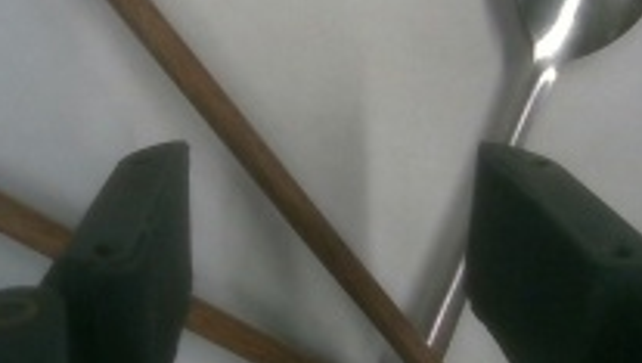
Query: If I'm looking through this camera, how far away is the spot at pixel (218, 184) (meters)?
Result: About 0.134 m from the camera.
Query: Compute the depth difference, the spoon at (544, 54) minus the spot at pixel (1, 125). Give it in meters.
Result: Around 0.021 m, I think.
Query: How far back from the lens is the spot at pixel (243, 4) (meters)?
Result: About 0.131 m from the camera.
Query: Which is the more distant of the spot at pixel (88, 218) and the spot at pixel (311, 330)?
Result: The spot at pixel (311, 330), it's more distant.
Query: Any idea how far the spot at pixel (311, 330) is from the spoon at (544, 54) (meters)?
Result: It's about 0.076 m.
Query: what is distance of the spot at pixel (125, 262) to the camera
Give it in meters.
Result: Roughly 0.069 m.
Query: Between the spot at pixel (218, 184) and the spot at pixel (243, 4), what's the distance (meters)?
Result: Approximately 0.036 m.
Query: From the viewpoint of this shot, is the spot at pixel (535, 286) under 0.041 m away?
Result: no
